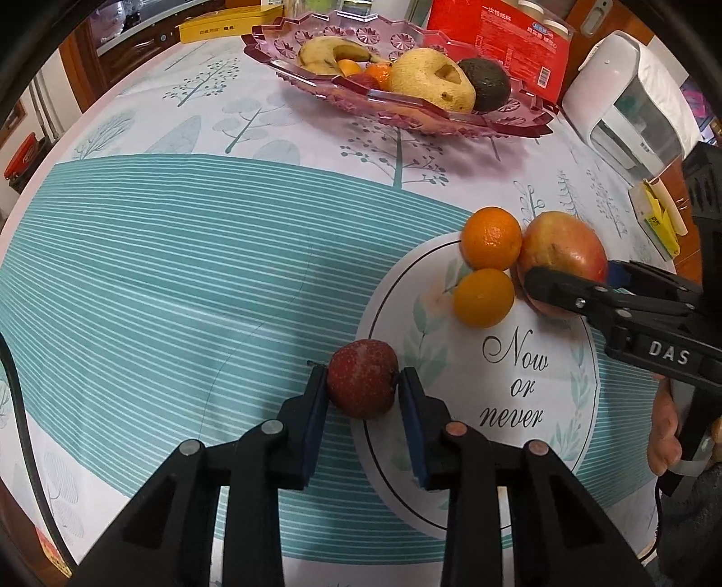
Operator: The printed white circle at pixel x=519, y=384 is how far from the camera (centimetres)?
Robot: 15 centimetres
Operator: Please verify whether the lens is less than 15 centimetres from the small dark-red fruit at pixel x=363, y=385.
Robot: yes
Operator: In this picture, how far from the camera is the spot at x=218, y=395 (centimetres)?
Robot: 12 centimetres
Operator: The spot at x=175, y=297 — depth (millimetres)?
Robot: 127 millimetres
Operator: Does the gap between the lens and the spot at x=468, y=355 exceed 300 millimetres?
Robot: no
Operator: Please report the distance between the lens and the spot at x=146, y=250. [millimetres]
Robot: 132 millimetres
